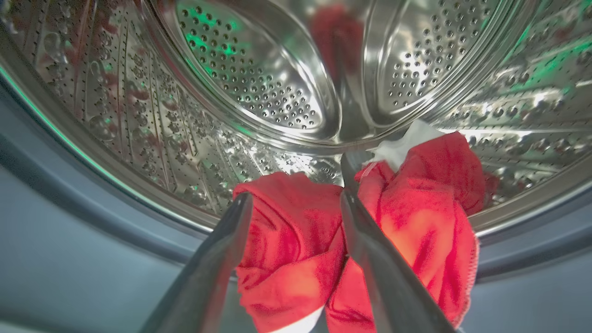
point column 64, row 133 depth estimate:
13.9 centimeters
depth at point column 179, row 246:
16.1 centimeters
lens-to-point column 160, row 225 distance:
16.2 centimeters
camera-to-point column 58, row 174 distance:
12.5 centimeters
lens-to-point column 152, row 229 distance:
15.6 centimeters
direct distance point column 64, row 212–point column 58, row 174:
2.4 centimeters
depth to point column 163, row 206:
17.4 centimeters
